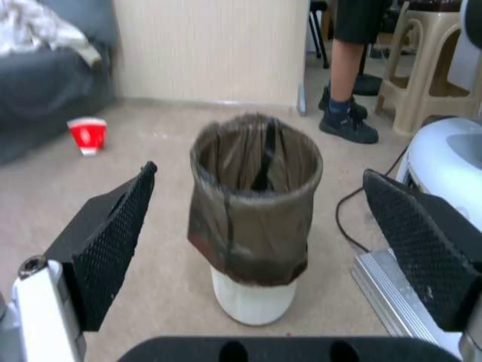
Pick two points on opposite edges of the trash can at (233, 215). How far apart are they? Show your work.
Actual span ≈ 22.5 cm
Edges: (190, 208), (309, 228)
Apparent span = √((309 - 190)² + (228 - 208)²) = 121 px
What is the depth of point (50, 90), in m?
1.067
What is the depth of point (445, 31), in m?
1.014
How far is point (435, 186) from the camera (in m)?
0.535
